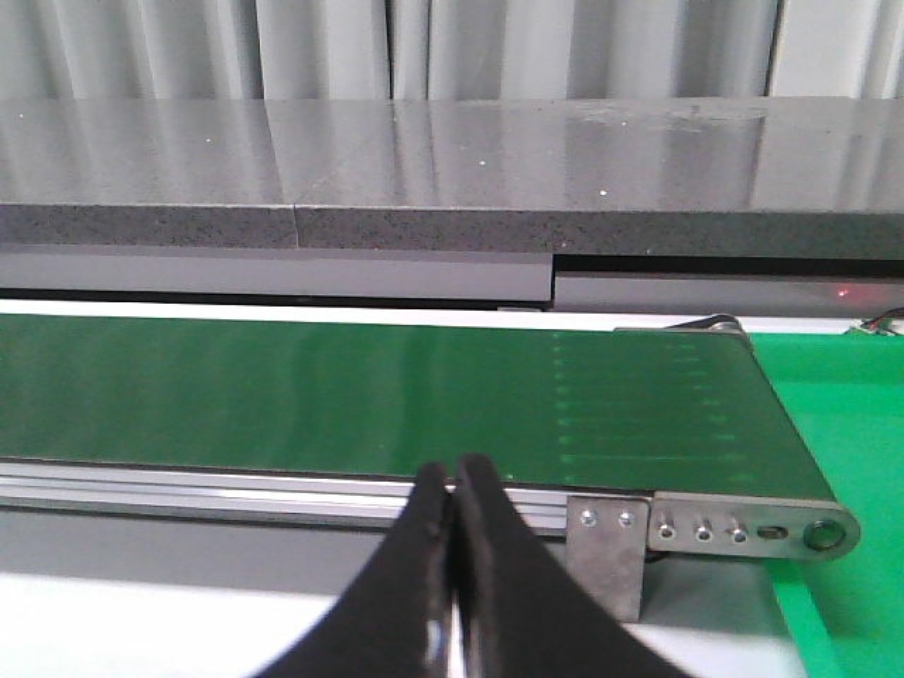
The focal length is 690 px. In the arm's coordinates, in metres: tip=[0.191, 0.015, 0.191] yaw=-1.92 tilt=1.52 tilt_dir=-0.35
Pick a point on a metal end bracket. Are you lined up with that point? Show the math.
Metal end bracket: at (706, 530)
Where the gripper would land if it went straight down: below the image
Error right in the image ≈ 0.099 m
Error up in the image ≈ 0.132 m
Image right, in the arm's axes = (cos(yaw), sin(yaw)) = (cos(-1.92), sin(-1.92)) = (-0.342, -0.940)
Image up, in the arm's axes = (-sin(yaw), cos(yaw)) = (0.940, -0.342)
Move = error right × image right + error up × image up = 0.099 × (-0.342, -0.940) + 0.132 × (0.940, -0.342) = (0.090, -0.138) m
Goal = tip + move = (0.191, 0.015) + (0.090, -0.138) = (0.281, -0.123) m
Length of the move = √(0.090² + (-0.138)²) = 0.165 m
Lined up (within 0.02 m)? 0.165 ≥ 0.02, so no
